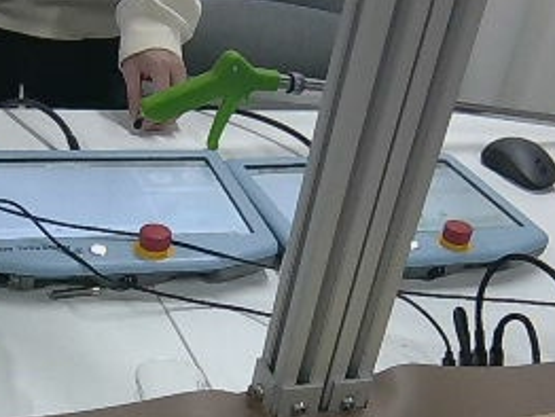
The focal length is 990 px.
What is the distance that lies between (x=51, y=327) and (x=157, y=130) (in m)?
0.42

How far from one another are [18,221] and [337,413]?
16.31 inches

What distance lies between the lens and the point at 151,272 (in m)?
0.85

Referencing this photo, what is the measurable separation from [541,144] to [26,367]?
86.7 cm

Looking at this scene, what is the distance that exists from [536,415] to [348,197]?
0.640 feet

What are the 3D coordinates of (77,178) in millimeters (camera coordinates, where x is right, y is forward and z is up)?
(-198, 969, 29)

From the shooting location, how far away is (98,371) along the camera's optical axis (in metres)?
0.75

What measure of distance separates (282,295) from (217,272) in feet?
1.15

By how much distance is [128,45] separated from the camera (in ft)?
3.96

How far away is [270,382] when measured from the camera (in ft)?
1.83

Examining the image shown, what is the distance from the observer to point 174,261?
0.86 metres

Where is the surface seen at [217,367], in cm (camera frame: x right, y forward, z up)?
(-4.8, 78.1, -12.7)

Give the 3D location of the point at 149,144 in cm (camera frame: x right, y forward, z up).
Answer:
(-14.5, 112.0, 7.2)

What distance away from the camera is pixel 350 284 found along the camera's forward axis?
53.7 cm

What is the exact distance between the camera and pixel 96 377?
0.74 meters

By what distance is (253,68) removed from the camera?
1130 millimetres

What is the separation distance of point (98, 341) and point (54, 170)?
25.7cm

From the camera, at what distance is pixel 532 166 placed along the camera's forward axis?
1.25 m
